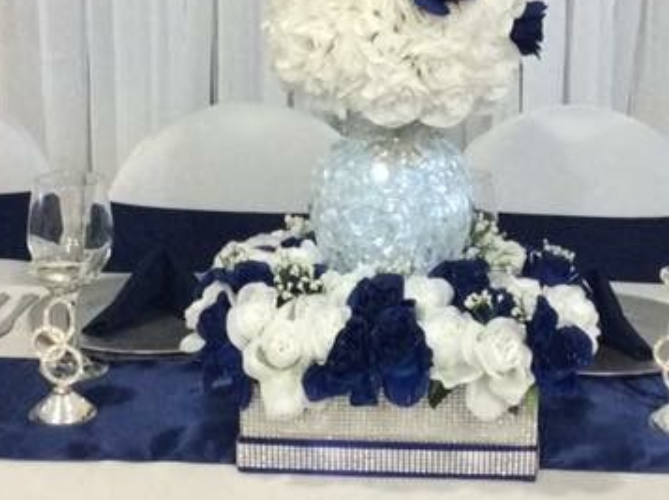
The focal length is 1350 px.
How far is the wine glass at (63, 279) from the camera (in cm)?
134.6
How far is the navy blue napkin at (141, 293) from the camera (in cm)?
152.1
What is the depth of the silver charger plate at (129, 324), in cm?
146.4
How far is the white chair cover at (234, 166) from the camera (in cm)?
212.9
